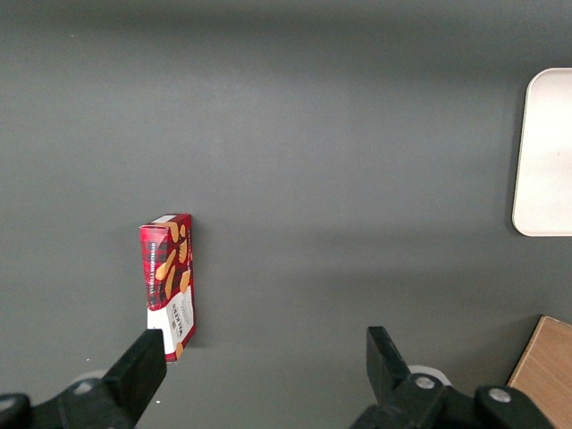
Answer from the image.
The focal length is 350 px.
camera depth of the point at x=185, y=241 - 0.522m.
line length the point at x=44, y=183 to the point at x=185, y=241 - 0.240m.
camera depth of the point at x=44, y=183 - 0.532m.
